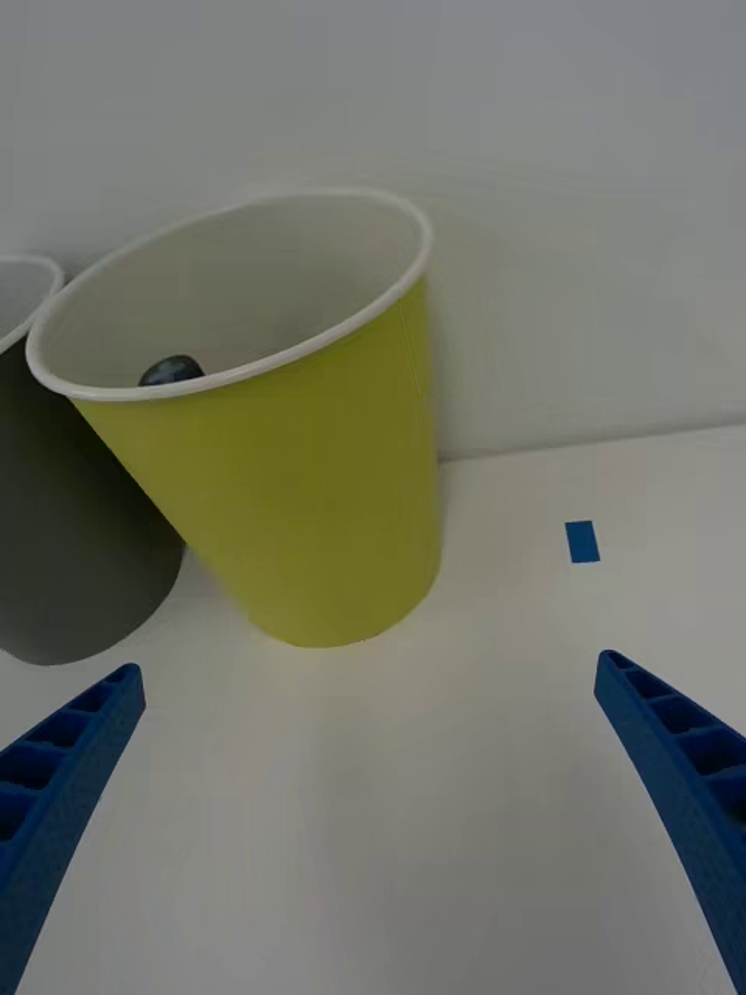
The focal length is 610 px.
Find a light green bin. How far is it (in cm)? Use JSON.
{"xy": [296, 465], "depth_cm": 28.1}
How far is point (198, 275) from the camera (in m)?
0.385
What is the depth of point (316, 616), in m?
0.380
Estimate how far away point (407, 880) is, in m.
0.304
